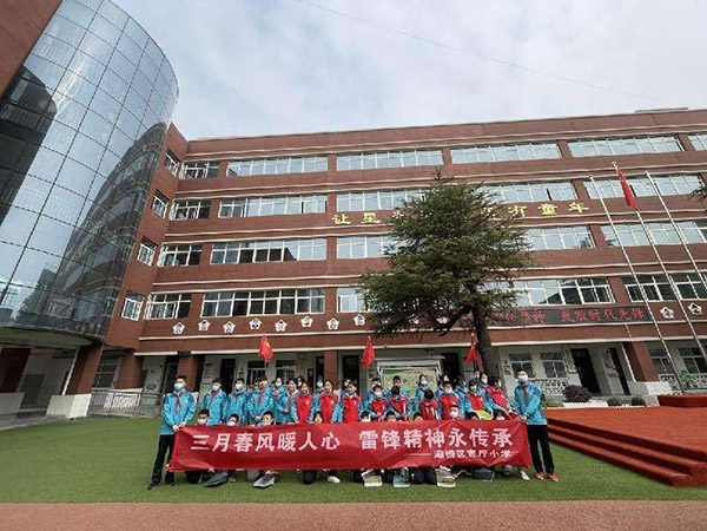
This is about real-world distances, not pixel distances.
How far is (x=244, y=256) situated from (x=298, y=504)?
56.9ft

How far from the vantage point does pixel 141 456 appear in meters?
8.09

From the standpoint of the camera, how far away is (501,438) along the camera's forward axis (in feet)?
19.5

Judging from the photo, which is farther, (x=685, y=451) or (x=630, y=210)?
(x=630, y=210)

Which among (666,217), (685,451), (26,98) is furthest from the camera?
(666,217)

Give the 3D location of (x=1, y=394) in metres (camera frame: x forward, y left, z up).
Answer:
(16.72, 17.42, -6.39)

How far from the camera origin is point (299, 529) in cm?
424

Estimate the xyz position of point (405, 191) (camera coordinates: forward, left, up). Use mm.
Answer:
(21750, -3378, 4745)

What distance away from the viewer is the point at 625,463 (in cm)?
616

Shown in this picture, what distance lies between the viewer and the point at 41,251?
44.4 ft

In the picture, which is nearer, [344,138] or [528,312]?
[528,312]

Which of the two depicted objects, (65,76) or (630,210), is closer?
(65,76)

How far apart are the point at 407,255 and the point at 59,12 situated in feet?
64.7

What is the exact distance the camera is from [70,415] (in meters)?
14.8

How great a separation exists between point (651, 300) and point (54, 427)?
2813 centimetres

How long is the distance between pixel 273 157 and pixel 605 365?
23.8 m

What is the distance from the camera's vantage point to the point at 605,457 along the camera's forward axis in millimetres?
6727

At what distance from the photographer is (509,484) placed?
18.1 ft

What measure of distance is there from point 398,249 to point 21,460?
43.9ft

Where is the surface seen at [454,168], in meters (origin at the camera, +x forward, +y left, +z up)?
(22.03, -6.57, 6.34)

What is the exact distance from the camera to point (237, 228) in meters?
21.3

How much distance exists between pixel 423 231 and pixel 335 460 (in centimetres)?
1008

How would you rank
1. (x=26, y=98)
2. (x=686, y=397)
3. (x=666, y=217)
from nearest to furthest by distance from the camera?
(x=686, y=397) < (x=26, y=98) < (x=666, y=217)
